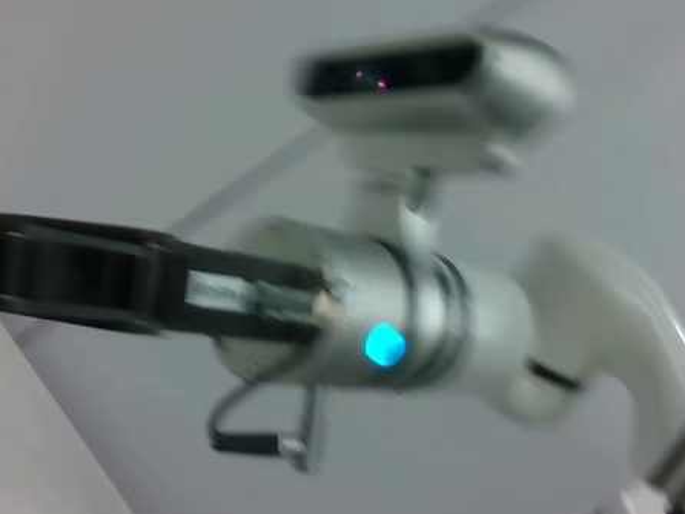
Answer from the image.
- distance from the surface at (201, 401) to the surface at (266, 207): 0.163 m
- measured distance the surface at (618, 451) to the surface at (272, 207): 0.329 m
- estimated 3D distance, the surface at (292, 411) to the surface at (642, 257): 0.301 m
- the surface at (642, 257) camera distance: 0.760 m
